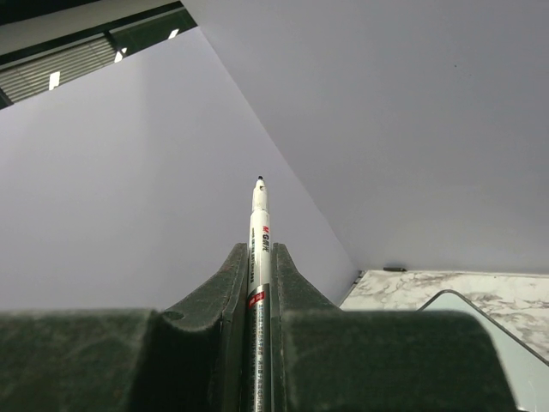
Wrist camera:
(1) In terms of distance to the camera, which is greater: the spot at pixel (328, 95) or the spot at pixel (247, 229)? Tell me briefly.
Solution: I'd go with the spot at pixel (247, 229).
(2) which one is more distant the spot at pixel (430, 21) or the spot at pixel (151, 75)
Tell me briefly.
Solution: It's the spot at pixel (151, 75).
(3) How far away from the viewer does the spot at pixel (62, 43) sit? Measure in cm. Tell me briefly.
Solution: I'd say 224.1 centimetres.
